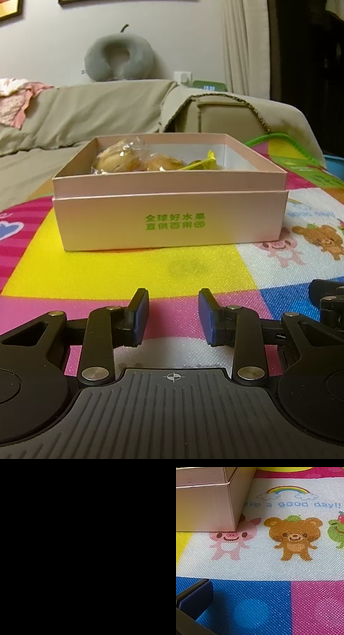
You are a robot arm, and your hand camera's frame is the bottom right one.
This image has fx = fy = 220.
[request] Can you tell how far the play mat at x=312, y=536 is from the camera? Reply in plain English.
[reply] It's 20.2 centimeters away.
[request] Can you tell how far point x=287, y=581 is from the camera? Reply in plain English.
[reply] It's 16.3 centimeters away.
[request] Can you tell how far point x=298, y=482 is from the camera? Reply in plain English.
[reply] It's 29.7 centimeters away.
[request] Can you tell how far point x=244, y=544 is from the camera? Reply in plain English.
[reply] It's 20.0 centimeters away.
[request] Can you tell how far point x=181, y=514 is from the camera? Reply in plain English.
[reply] It's 20.9 centimeters away.
[request] Can you tell how far point x=212, y=530 is from the camera? Reply in plain English.
[reply] It's 21.7 centimeters away.
[request] Estimate the real-world distance between point x=287, y=581 and the play mat at x=312, y=536. Reply in plain English.
[reply] I'd say 6.0 centimeters.
[request] What's the distance from my viewpoint to point x=255, y=515? Reply in plain English.
[reply] Depth: 23.7 centimeters.
